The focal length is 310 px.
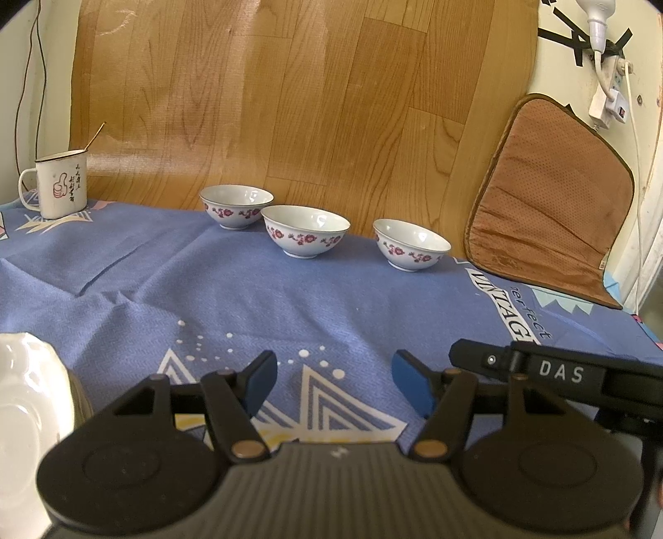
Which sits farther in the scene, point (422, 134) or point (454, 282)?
point (422, 134)

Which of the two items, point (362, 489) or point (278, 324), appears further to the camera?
point (278, 324)

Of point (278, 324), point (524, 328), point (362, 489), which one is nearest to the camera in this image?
point (362, 489)

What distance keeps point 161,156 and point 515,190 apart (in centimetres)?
54.7

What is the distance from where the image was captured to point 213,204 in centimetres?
31.0

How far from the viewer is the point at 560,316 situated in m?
0.305

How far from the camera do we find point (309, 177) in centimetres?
42.0

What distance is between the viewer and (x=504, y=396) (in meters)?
0.082

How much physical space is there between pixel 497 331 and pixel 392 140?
291 mm

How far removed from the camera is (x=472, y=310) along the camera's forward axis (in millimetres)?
276

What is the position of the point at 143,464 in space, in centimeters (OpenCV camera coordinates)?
(-4.1, 3.8, 4.7)

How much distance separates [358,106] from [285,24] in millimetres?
163

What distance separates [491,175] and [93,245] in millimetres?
524

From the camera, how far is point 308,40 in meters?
0.318

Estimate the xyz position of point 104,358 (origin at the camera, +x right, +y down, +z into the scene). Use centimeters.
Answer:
(-13.5, 4.2, 13.7)

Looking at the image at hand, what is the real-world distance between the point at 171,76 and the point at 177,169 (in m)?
0.149

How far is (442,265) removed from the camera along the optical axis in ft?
1.184

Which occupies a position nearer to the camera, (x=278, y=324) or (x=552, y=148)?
(x=278, y=324)

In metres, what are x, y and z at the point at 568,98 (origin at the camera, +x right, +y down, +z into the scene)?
(0.383, -0.310, 0.336)

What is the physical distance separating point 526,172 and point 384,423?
0.439 metres

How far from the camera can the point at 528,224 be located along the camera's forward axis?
0.436m

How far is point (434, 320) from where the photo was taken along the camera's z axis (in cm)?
24.8

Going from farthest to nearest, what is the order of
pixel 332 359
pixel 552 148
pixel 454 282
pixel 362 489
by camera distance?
pixel 552 148
pixel 454 282
pixel 332 359
pixel 362 489
